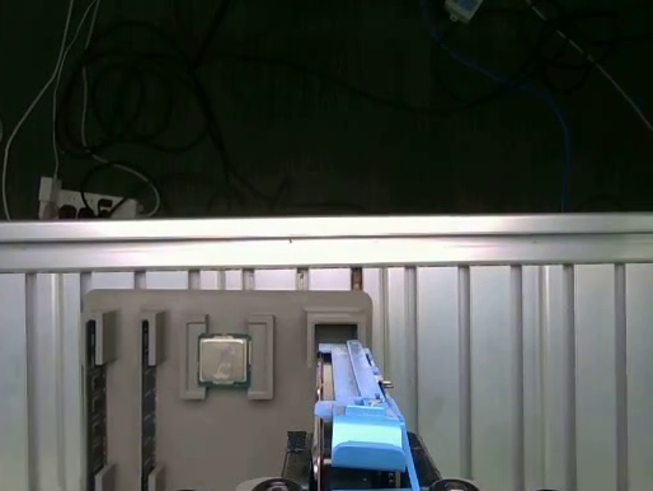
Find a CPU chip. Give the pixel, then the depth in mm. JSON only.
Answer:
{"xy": [225, 360], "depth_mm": 346}

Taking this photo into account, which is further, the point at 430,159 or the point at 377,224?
the point at 430,159

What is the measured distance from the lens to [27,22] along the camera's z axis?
3.969 feet

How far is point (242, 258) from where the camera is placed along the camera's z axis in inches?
14.52

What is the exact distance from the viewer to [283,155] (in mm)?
1206

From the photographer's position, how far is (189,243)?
36.9 cm

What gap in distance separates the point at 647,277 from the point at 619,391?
0.09 m

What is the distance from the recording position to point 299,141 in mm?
1207

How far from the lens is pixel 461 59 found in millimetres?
1219

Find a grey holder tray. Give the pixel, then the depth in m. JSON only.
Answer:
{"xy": [164, 419], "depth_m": 0.354}

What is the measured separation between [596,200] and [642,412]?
98.2 centimetres

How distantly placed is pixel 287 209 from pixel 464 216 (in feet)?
2.80

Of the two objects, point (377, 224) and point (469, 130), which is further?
point (469, 130)

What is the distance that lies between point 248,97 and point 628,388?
103.9 cm

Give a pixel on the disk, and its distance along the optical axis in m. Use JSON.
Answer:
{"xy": [370, 448], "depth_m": 0.119}

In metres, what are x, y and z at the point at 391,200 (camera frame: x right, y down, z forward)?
(0.157, -0.108, 1.210)

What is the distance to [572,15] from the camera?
122.4cm

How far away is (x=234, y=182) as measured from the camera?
120.2cm

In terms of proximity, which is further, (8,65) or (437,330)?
(8,65)

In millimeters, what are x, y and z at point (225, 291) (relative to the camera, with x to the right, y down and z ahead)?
(-72, 33, 359)
